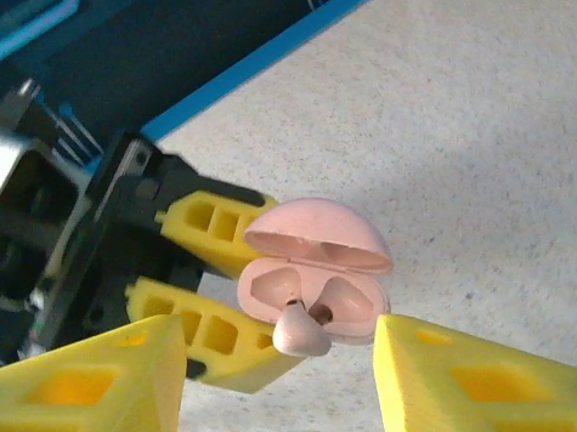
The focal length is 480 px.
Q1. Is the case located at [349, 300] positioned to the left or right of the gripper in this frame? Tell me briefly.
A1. Right!

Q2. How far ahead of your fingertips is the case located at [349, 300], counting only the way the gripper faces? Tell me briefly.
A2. About 1.8in, forward only.

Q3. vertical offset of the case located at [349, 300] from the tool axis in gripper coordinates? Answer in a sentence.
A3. The gripper should go 1.3in down.

